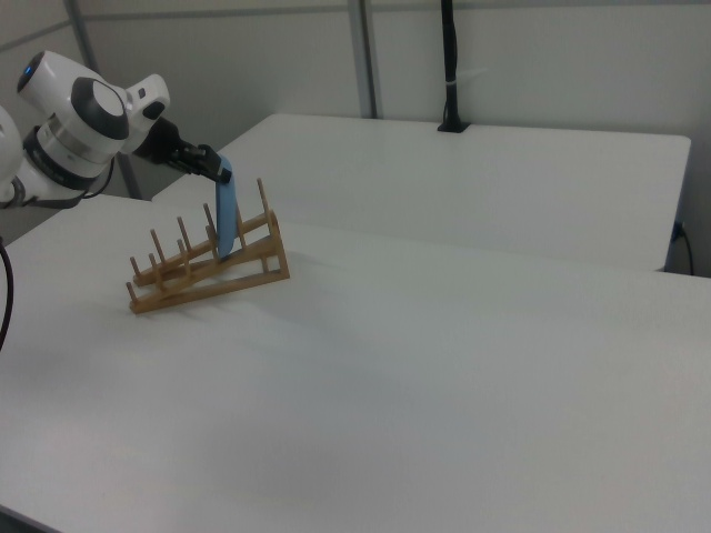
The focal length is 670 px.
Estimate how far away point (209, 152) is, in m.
1.103
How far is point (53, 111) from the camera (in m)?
0.907
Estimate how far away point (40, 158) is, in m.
0.914
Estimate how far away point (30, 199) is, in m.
0.897
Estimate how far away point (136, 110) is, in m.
1.012
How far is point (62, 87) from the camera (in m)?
0.916
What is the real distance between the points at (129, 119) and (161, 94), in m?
0.061
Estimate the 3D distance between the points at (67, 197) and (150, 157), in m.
0.167
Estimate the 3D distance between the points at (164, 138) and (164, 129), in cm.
1.4
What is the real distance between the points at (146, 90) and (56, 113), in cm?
16.0
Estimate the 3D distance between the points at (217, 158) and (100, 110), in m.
0.252
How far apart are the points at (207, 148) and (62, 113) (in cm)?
24.7
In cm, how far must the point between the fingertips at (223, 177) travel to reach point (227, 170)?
3.1
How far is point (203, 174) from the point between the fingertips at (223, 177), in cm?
3.6
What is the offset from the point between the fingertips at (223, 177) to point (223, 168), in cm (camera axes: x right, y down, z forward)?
0.7, -1.1, -3.3
